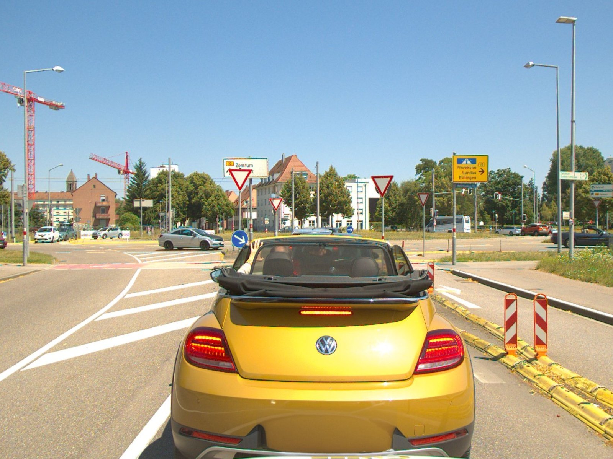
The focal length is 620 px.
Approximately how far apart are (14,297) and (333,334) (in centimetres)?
1387

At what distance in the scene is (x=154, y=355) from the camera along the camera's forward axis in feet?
24.7

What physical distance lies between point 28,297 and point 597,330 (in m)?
12.5

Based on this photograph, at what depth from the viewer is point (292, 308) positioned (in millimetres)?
3444

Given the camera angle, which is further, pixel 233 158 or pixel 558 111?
pixel 558 111

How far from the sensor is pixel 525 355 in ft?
23.9

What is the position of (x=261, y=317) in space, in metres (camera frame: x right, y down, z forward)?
(-0.25, 0.47, 3.44)

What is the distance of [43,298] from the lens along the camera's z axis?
14.7m

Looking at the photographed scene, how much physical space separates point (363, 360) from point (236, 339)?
0.70 metres

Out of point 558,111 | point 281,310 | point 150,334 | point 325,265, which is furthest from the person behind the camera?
point 558,111

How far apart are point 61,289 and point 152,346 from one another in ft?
32.5

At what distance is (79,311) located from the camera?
39.0 ft

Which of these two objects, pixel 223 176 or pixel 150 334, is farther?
pixel 223 176

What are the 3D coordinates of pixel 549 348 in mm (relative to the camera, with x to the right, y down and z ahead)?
(3120, 1461, 7840)

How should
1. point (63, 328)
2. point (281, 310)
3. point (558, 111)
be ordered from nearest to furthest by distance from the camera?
point (281, 310), point (63, 328), point (558, 111)

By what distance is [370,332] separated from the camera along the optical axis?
336 cm

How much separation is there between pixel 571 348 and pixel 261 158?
61.8 feet

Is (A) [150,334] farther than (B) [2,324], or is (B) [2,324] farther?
(B) [2,324]

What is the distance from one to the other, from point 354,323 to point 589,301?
10145 mm

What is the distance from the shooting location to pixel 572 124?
20.6m

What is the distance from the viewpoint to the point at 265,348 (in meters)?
3.28

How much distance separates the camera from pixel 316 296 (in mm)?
3653

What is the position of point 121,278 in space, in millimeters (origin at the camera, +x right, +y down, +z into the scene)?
(-5860, 1487, 19869)
